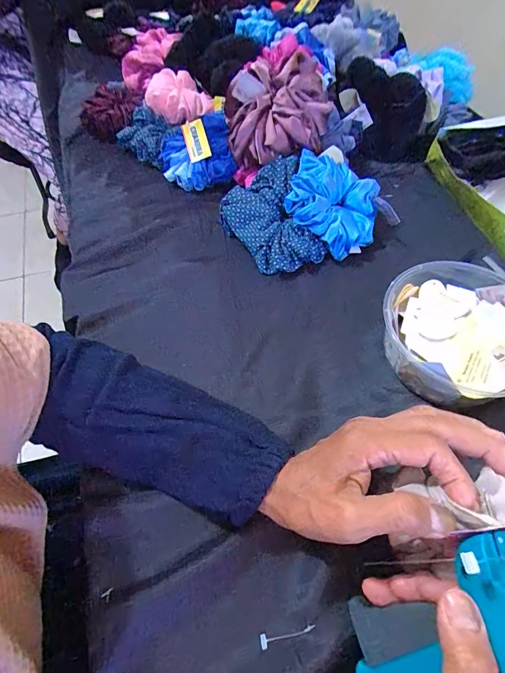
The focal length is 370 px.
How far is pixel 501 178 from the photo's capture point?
49.2cm

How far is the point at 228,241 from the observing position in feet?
1.542

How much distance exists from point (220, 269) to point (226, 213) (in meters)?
0.069

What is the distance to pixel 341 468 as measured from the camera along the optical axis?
0.227m

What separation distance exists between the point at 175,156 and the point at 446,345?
1.398 ft

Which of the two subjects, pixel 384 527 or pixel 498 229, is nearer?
pixel 384 527

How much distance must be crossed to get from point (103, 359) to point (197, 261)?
197 millimetres

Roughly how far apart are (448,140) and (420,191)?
0.067 metres

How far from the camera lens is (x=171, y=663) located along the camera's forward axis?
0.784 feet

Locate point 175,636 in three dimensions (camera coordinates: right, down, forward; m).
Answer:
(-0.051, 0.199, 0.246)

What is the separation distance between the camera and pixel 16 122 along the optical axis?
983mm

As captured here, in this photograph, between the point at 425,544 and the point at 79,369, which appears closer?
the point at 425,544

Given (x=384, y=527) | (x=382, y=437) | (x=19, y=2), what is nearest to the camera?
(x=384, y=527)

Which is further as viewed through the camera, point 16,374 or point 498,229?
point 498,229

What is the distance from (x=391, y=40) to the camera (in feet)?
2.347

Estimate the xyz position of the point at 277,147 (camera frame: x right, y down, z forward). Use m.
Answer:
(0.032, -0.245, 0.484)

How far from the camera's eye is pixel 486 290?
1.201 ft

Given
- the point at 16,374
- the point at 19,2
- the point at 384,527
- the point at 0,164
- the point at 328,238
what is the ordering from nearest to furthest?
the point at 384,527
the point at 16,374
the point at 328,238
the point at 19,2
the point at 0,164

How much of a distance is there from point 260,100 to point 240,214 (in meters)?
0.155

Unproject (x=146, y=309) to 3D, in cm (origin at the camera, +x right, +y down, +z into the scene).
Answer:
(-12.3, -3.2, 43.1)

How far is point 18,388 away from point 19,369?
0.014m

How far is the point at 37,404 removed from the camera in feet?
0.918

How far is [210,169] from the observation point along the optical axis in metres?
0.516
